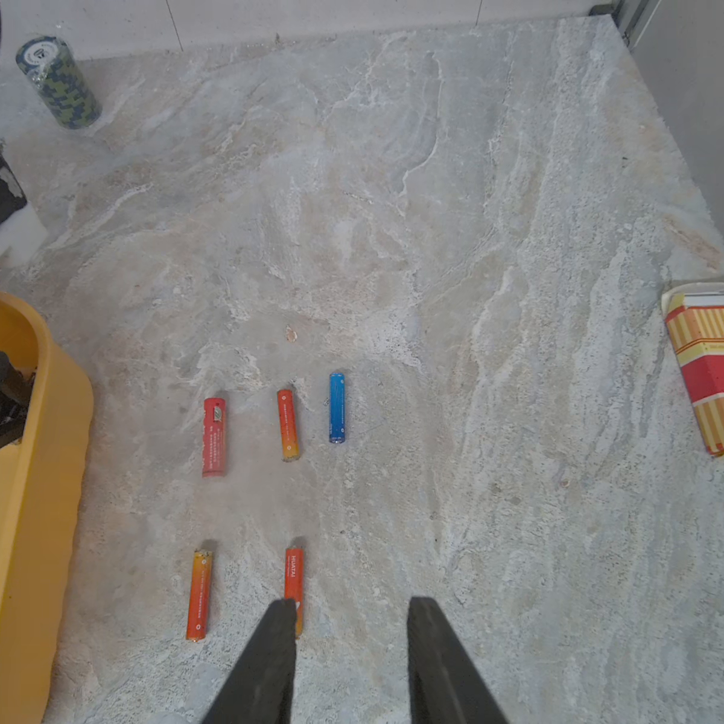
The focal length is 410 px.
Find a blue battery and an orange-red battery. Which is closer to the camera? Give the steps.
Blue battery: pixel (334, 378), depth ≈ 27.4 cm
Orange-red battery: pixel (201, 562), depth ≈ 23.6 cm
Comparison: 23.6 < 27.4
Answer: orange-red battery
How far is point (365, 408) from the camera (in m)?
0.276
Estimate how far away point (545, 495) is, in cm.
25.5
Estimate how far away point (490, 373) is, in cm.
28.3
